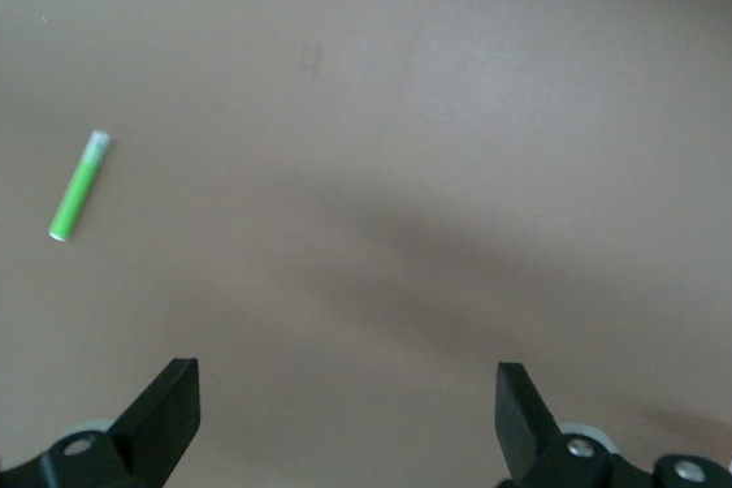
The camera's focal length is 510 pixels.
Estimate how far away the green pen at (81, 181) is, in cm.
58.3
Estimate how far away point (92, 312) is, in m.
0.57
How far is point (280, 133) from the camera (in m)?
0.51
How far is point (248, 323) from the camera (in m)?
0.54
